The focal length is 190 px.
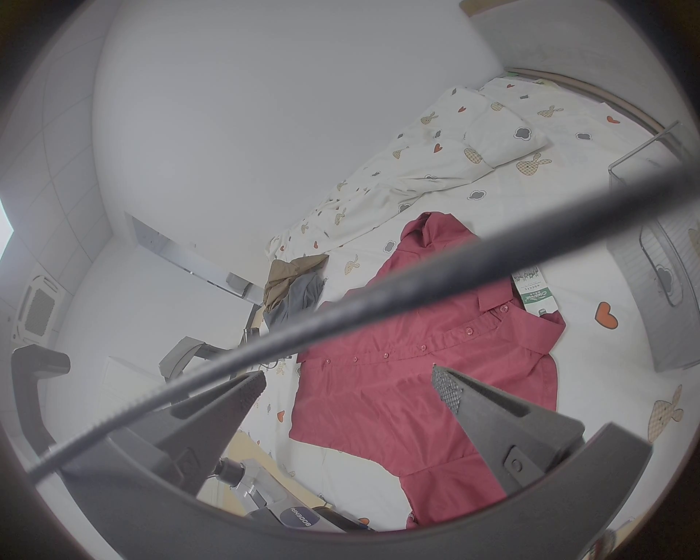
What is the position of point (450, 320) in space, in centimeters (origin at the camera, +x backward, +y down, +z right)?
(-30.0, 6.9, 17.6)

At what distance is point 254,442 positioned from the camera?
0.618m

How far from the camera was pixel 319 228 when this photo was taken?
99.3cm

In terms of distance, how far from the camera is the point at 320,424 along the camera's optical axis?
1.353ft

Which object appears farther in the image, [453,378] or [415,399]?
[415,399]

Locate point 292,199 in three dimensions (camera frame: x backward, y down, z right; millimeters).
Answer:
(-1234, -570, -396)

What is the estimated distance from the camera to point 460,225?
35.3 cm

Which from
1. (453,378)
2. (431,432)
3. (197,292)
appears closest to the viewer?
(453,378)

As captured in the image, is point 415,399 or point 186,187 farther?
point 186,187

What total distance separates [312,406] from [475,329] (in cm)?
45.1

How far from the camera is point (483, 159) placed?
35.0 centimetres

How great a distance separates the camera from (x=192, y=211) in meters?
1.407

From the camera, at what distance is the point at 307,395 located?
51.1 cm

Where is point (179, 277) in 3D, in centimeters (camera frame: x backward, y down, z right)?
(-264.0, -5.0, -298.7)

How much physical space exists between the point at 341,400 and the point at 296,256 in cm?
95.8

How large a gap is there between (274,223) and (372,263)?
3.792 ft

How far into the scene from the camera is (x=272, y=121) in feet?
2.652

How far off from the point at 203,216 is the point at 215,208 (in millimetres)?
229

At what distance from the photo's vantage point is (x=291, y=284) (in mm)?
741

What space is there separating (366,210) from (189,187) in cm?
160.1

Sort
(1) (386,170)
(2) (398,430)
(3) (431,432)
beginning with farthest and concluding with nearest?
(1) (386,170)
(2) (398,430)
(3) (431,432)

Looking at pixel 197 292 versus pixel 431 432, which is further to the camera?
pixel 197 292

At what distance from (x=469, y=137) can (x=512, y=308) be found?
492 mm
